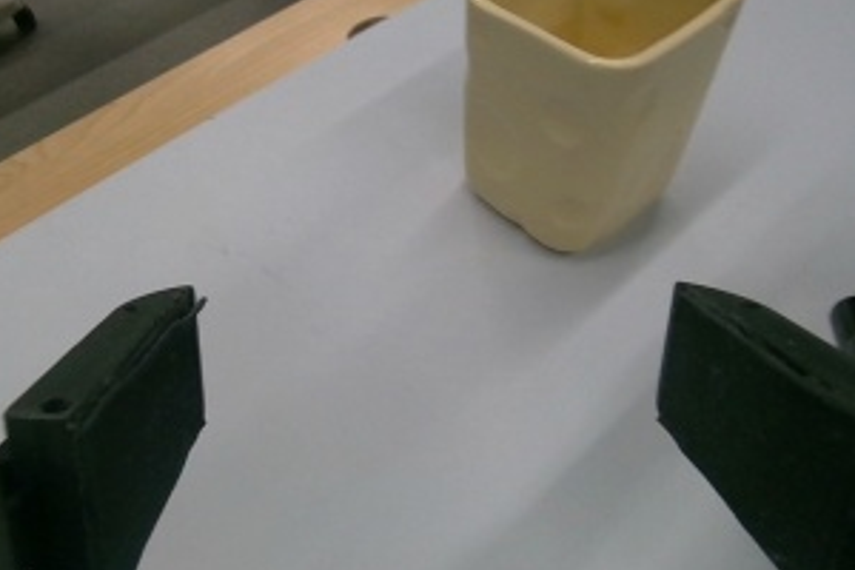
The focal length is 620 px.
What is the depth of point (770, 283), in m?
0.270
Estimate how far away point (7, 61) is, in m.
1.495
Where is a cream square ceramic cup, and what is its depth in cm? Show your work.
Location: (599, 18)
Edge pixels: (469, 39), (692, 127)
Size in the image = √((692 − 469)² + (127 − 39)²) = 240 px
Real size ≈ 10.0 cm
Distance from the camera = focal length × real size ÷ size in the image = 620 × 10.0 ÷ 240 = 25.8 cm
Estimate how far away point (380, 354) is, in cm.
27.1
